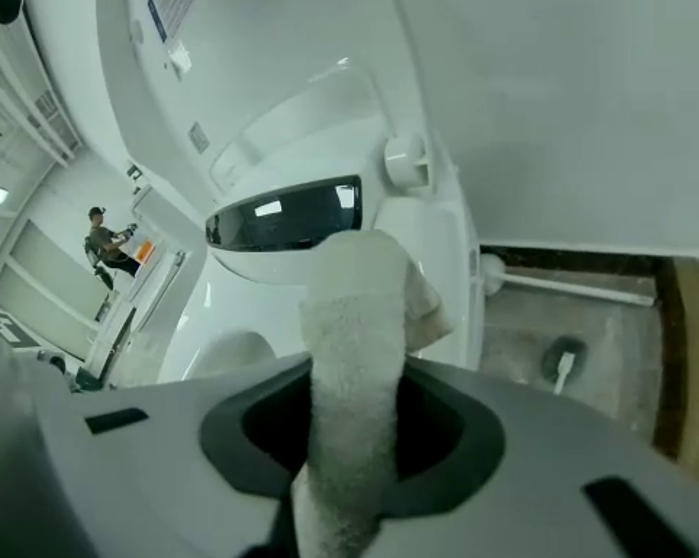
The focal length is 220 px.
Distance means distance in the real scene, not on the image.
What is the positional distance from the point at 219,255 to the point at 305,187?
20.4 cm

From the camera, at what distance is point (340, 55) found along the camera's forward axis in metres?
0.10

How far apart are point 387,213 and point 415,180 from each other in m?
0.03

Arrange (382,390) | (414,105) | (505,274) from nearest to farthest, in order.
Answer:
(382,390) → (414,105) → (505,274)

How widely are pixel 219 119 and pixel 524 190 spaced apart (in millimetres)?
504

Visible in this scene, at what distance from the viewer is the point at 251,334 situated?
0.889 feet

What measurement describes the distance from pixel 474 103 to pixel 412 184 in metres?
0.28

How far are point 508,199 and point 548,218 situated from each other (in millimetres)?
99

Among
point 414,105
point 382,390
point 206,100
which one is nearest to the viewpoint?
point 382,390

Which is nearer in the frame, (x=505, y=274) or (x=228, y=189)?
(x=228, y=189)

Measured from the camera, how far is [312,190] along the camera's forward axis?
0.438 feet

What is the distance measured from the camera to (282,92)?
0.457 feet

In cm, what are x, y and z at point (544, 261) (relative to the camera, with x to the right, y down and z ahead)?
(49.0, -2.9, 44.3)

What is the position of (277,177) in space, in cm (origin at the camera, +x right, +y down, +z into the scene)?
(-6.3, -8.7, 17.2)

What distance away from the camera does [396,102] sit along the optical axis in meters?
0.10

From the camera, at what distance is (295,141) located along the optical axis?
18.1 cm

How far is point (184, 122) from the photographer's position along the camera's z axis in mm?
217

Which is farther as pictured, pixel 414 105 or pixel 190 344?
pixel 190 344

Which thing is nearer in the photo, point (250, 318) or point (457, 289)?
point (457, 289)

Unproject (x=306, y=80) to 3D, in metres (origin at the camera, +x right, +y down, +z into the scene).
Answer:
(-0.033, -0.149, 0.124)

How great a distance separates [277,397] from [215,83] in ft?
0.92

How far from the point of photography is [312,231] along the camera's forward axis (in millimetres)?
145

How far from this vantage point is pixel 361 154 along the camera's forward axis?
0.12m
